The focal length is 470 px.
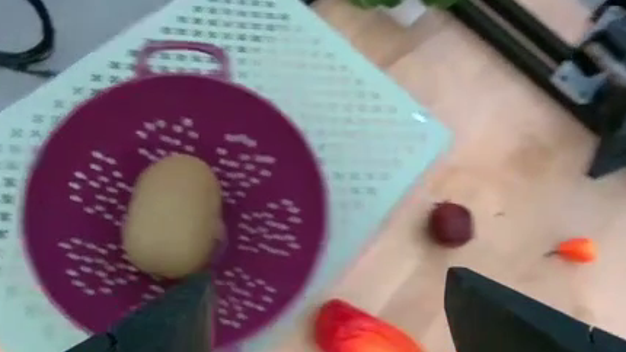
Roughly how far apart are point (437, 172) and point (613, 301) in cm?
23.9

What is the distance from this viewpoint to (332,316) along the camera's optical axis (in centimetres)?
40.3

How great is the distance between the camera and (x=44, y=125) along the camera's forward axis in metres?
0.299

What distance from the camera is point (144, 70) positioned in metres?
0.267

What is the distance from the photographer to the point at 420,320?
1.527 ft

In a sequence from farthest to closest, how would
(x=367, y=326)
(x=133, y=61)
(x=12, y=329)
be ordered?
(x=367, y=326) → (x=133, y=61) → (x=12, y=329)

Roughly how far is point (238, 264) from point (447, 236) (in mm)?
265

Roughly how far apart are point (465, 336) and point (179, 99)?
8.70 inches

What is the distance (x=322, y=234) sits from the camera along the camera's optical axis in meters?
0.241

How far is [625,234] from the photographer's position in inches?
22.34

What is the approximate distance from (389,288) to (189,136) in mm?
274

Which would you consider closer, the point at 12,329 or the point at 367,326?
the point at 12,329

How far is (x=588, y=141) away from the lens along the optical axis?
2.002 feet

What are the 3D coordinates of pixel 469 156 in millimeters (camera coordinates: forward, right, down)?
(559, 180, -22)

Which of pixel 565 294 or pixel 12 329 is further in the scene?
pixel 565 294

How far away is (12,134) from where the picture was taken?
0.959 feet

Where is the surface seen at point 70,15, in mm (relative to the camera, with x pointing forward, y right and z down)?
(1434, -750, -497)
